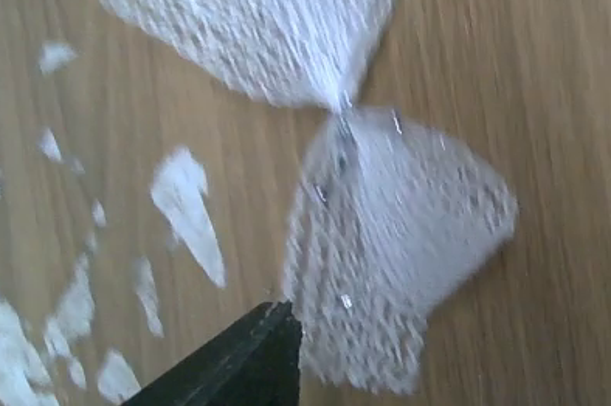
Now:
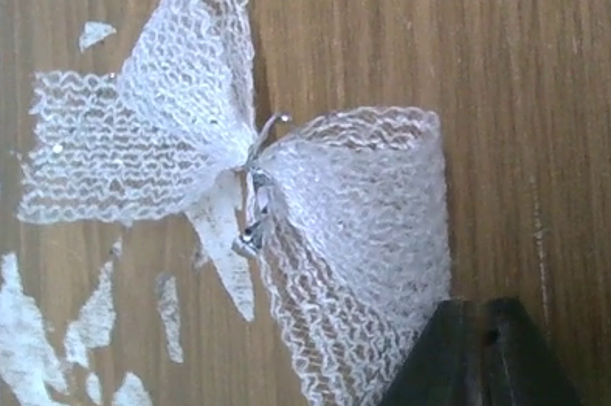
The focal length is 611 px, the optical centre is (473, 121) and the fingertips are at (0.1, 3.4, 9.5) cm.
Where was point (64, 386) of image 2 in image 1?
[47, 379]
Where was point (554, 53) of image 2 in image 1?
[452, 43]
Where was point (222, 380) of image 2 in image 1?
[199, 342]
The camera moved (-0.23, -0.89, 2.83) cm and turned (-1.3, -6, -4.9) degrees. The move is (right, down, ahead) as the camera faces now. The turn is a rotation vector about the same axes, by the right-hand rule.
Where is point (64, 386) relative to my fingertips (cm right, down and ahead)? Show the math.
Same point in image 1: (47, 379)
Lens distortion: small
Corrected for the turn = (47, 379) rotated by (1.3, 6, 4.9) degrees = (121, 315)
Shift in y = 315 - 386 = -71 px
Pixels from centre = 315 - 121 = 194 px
Depth = (focal length * move down - pixels from centre * move ahead) / shift = (611 * (-0.89) - 194 * 2.83) / (-71) = (-543.79 - 549.02) / (-71) = -1092.81 / (-71) = 15.4 cm
Right of the camera ~ -10.5 cm
Down from the camera ~ 6.8 cm
From the fingertips = (right, down, depth) - fingertips = (-10.5, 6.8, 15.4) - (0.1, 3.4, 9.5) = (-10.6, 3.4, 5.9) cm
Between the fingers? no
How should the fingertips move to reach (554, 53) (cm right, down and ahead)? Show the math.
Same point in image 1: (452, 43)
Lens distortion: small
Corrected for the turn = (452, 43) rotated by (1.3, 6, 4.9) degrees = (523, 30)
Shift in x = 523 - 554 = -31 px
Pixels from centre = 523 - 473 = 50 px
Depth = (focal length * move right - pixels from centre * move ahead) / shift = (611 * (-0.23) - 50 * 2.83) / (-31) = (-140.53 - 141.5) / (-31) = -282.03 / (-31) = 9.1 cm
Right of the camera = (x - centre x) * depth / focal length = (554 - 473) * 9.1 / 611 = 1.2 cm
Down from the camera = (y - centre y) * depth / focal length = (53 - 121) * 9.1 / 611 = -1.0 cm
From the fingertips = (right, down, depth) - fingertips = (1.2, -1.0, 9.1) - (0.1, 3.4, 9.5) = (1.1, -4.4, -0.4) cm
Between the fingers? no
